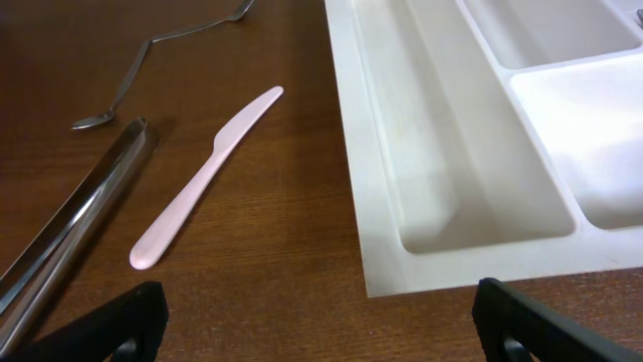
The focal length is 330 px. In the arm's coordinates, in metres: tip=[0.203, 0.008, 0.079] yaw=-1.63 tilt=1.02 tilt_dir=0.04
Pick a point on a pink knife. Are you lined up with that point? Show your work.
Pink knife: at (146, 252)
Where the gripper would land if lowered straight down: (348, 337)
Gap right in the image ≈ -0.132 m
Gap up in the image ≈ 0.051 m
Image right, in the arm's axes = (cos(yaw), sin(yaw)) = (cos(-1.63), sin(-1.63)) = (-0.059, -0.998)
Image up, in the arm's axes = (-sin(yaw), cos(yaw)) = (0.998, -0.059)
Move = gap right × image right + gap up × image up = -0.132 × (-0.059, -0.998) + 0.051 × (0.998, -0.059) = (0.059, 0.129) m
Goal = tip + move = (0.203, 0.008) + (0.059, 0.129) = (0.262, 0.137) m
Length of the move = √(0.059² + 0.129²) = 0.142 m
Lined up (within 0.02 m)? 0.142 ≥ 0.02, so no
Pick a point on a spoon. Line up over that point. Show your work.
Spoon: at (92, 121)
Where the gripper would land if lowered straight down: (348, 337)
Gap right in the image ≈ -0.228 m
Gap up in the image ≈ 0.181 m
Image right, in the arm's axes = (cos(yaw), sin(yaw)) = (cos(-1.63), sin(-1.63)) = (-0.059, -0.998)
Image up, in the arm's axes = (-sin(yaw), cos(yaw)) = (0.998, -0.059)
Move = gap right × image right + gap up × image up = -0.228 × (-0.059, -0.998) + 0.181 × (0.998, -0.059) = (0.194, 0.217) m
Goal = tip + move = (0.203, 0.008) + (0.194, 0.217) = (0.397, 0.225) m
Length of the move = √(0.194² + 0.217²) = 0.291 m
Lined up before moving (within 0.02 m)? 0.291 ≥ 0.02, so no
